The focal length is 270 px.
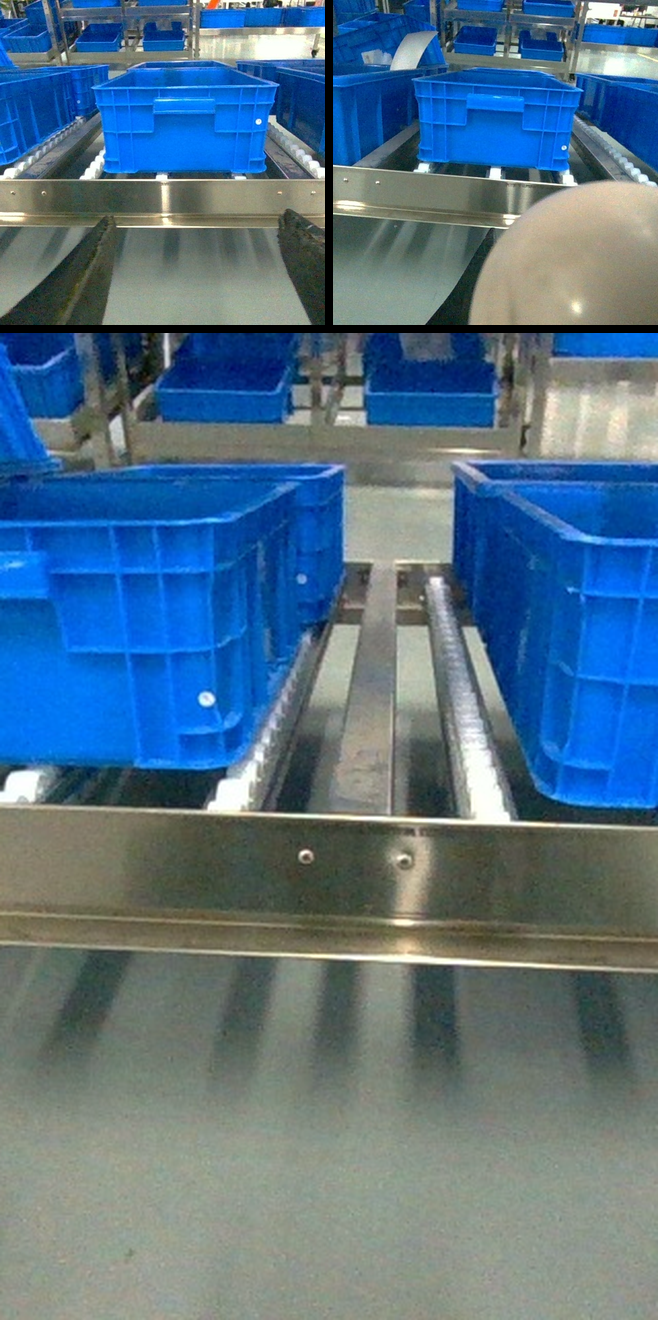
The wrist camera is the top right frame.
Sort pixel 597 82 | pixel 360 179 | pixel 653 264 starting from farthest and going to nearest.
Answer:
pixel 597 82, pixel 360 179, pixel 653 264

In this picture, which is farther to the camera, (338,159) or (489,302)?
(338,159)

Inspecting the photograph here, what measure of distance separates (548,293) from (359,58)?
3.321 feet

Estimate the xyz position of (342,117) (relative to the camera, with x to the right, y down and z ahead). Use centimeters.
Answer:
(-25.8, -7.6, 45.8)

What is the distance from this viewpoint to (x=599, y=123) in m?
0.947

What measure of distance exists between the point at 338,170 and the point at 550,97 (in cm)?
38.6

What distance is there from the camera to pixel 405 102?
2.351ft

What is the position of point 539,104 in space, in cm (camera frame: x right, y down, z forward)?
(7.8, -10.5, 49.2)

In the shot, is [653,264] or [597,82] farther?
[597,82]

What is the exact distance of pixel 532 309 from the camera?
0.200ft

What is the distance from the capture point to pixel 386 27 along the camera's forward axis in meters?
0.853

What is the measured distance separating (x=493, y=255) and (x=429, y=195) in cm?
40.3

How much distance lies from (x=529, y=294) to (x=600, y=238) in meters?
0.022

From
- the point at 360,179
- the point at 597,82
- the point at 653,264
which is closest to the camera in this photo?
the point at 653,264

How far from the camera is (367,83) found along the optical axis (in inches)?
19.96

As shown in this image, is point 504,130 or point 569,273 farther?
point 504,130

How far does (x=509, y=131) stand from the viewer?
0.523m

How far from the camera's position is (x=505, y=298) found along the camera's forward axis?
2.65 inches

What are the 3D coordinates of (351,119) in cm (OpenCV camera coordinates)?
(-25.6, -7.6, 48.1)

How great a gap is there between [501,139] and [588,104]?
0.663 meters

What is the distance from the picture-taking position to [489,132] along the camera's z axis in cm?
52.6

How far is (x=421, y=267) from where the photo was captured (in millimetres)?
754
